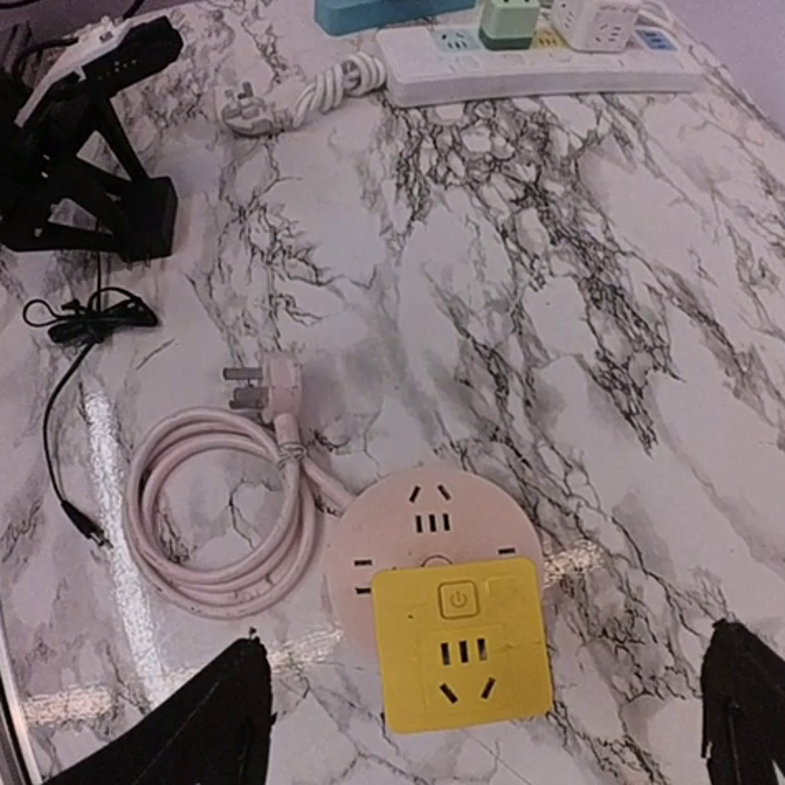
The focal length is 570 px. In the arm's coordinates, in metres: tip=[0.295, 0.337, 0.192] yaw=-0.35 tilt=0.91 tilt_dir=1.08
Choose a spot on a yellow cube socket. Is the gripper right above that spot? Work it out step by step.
Yellow cube socket: pixel (461, 643)
Going straight down, the gripper lands at: (430, 658)
Offset right in the image ≈ 0.011 m
Offset up in the image ≈ 0.005 m
Image right, in the arm's axes = (cos(yaw), sin(yaw)) = (cos(-0.35), sin(-0.35)) = (0.939, -0.343)
Image up, in the arm's axes = (-sin(yaw), cos(yaw)) = (0.343, 0.939)
Move = offset right · image right + offset up · image up = 0.011 · (0.939, -0.343) + 0.005 · (0.343, 0.939) = (0.012, 0.001) m
Goal = tip + move = (0.295, 0.337) + (0.012, 0.001) = (0.307, 0.338) m
Distance to move = √(0.012² + 0.001²) = 0.012 m
Lined up (within 0.02 m)? 0.012 < 0.02, so yes
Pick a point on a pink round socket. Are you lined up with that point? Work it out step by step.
Pink round socket: pixel (428, 516)
Going straight down, the gripper lands at: (430, 658)
Offset right in the image ≈ 0.005 m
Offset up in the image ≈ 0.063 m
Image right, in the arm's axes = (cos(yaw), sin(yaw)) = (cos(-0.35), sin(-0.35)) = (0.939, -0.343)
Image up, in the arm's axes = (-sin(yaw), cos(yaw)) = (0.343, 0.939)
Move = offset right · image right + offset up · image up = 0.005 · (0.939, -0.343) + 0.063 · (0.343, 0.939) = (0.026, 0.057) m
Goal = tip + move = (0.295, 0.337) + (0.026, 0.057) = (0.321, 0.394) m
Distance to move = √(0.026² + 0.057²) = 0.063 m
Lined up (within 0.02 m)? 0.063 ≥ 0.02, so no
